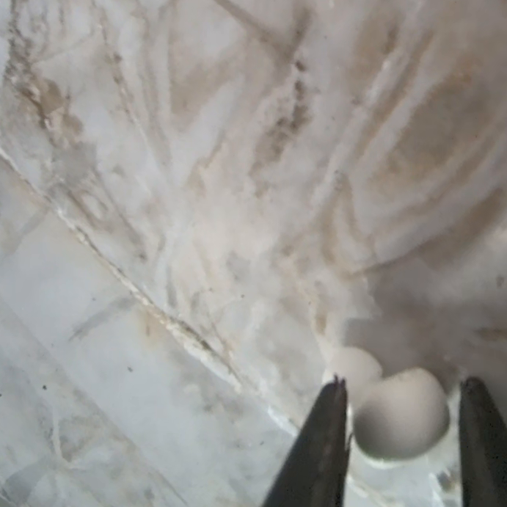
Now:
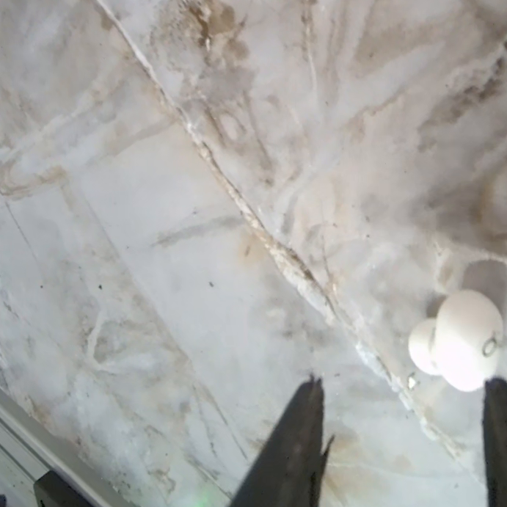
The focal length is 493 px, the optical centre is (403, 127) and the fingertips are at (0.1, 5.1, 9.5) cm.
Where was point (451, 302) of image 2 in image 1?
[334, 352]
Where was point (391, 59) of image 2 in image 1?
[203, 104]
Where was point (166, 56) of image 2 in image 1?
[19, 144]
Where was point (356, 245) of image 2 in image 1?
[235, 307]
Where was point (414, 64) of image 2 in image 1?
[224, 105]
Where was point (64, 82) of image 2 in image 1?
out of view
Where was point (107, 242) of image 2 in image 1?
[35, 342]
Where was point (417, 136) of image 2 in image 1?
[251, 182]
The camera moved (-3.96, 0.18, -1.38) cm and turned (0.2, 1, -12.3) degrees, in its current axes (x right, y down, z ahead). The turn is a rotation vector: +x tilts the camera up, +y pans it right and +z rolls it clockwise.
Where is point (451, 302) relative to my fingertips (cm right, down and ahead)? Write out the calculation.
Same point in image 1: (334, 352)
Lens distortion: small
Without the rotation = (334, 352) rotated by (-0.2, -1, 12.3) degrees = (278, 334)
Disparity in x = 278 - 451 = -173 px
Pixels from centre = 278 - 403 = -125 px
Depth = (focal length · move right - pixels from centre · move ahead) / disparity = (493 · (-3.96) - (-125) · (-1.38)) / (-173) = (-1952.28 - 172.5) / (-173) = -2124.78 / (-173) = 12.3 cm
Right of the camera ≈ 1.2 cm
Down from the camera ≈ 4.1 cm
Offset = (right, down, depth) - fingertips = (1.2, 4.1, 12.3) - (0.1, 5.1, 9.5) = (1.1, -1.0, 2.8) cm
Would closing now pinch that exact spot? no
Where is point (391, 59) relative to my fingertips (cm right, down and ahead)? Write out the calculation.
Same point in image 1: (203, 104)
Lens distortion: small
Without the rotation = (203, 104) rotated by (-0.2, -1, 12.3) degrees = (202, 62)
Disparity in x = 202 - 391 = -189 px
Pixels from centre = 202 - 403 = -201 px
Depth = (focal length · move right - pixels from centre · move ahead) / disparity = (493 · (-3.96) - (-201) · (-1.38)) / (-189) = (-1952.28 - 277.38) / (-189) = -2229.66 / (-189) = 11.8 cm
Right of the camera = (x - centre x) · depth / focal length = (391 - 403) · 11.8 / 493 = -0.3 cm
Down from the camera = (y - centre y) · depth / focal length = (59 - 127) · 11.8 / 493 = -1.6 cm
Offset = (right, down, depth) - fingertips = (-0.3, -1.6, 11.8) - (0.1, 5.1, 9.5) = (-0.4, -6.7, 2.3) cm
Would closing now pinch that exact spot? no
